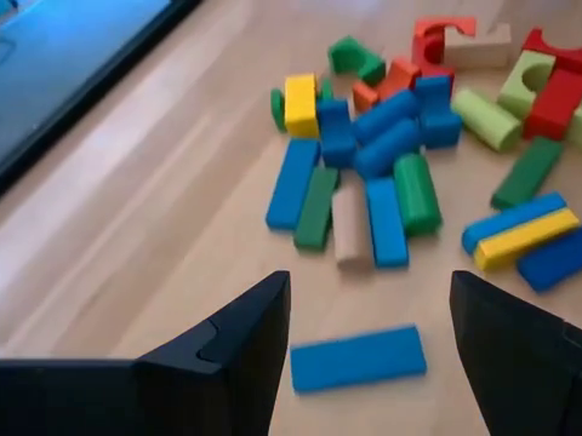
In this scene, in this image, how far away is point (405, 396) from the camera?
0.837ft

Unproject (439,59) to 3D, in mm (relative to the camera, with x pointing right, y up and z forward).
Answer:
(152, 162, 391)

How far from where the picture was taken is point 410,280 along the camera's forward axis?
0.963 ft

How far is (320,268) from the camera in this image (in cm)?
31.7

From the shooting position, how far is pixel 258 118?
420 mm

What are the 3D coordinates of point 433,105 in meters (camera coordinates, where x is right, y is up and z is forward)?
(0.132, 0.104, 0.355)

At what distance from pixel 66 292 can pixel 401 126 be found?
332 millimetres

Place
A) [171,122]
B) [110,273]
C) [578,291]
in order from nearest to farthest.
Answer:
1. [578,291]
2. [110,273]
3. [171,122]

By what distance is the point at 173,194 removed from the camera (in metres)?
0.393

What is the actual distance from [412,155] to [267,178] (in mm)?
136

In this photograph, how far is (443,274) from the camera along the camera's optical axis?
0.950ft

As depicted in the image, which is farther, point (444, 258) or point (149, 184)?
point (149, 184)

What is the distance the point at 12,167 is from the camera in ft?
1.481

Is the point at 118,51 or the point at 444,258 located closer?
the point at 444,258

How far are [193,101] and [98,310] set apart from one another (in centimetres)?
24.6

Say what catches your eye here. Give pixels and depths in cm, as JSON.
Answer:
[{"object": "lone flat blue wooden bar", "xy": [357, 359], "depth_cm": 26.2}]

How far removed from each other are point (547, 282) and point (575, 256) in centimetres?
2.9

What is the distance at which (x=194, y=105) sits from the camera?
45.3 cm
